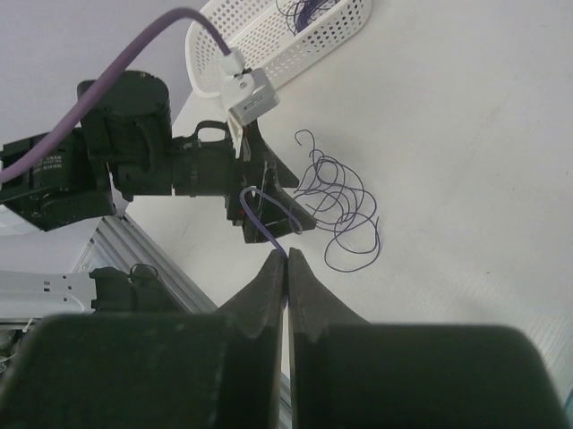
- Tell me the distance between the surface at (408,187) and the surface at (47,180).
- 40.5 cm
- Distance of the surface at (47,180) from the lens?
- 29.0 cm
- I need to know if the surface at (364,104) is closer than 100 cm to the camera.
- yes
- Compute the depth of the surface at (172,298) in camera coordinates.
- 63.6 cm
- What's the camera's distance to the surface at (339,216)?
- 50.8 cm
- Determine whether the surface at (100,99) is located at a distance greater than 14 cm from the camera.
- yes
